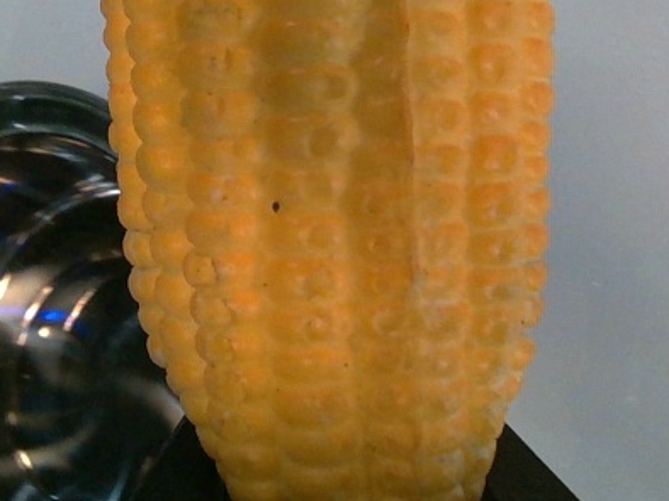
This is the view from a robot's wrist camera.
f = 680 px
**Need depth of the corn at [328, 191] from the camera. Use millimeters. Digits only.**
62

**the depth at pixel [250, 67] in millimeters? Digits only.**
61

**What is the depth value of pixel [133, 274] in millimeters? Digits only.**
70

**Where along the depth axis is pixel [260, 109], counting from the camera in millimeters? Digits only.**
61

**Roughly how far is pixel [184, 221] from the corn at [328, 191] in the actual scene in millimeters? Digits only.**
14

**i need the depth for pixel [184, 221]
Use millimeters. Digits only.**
64

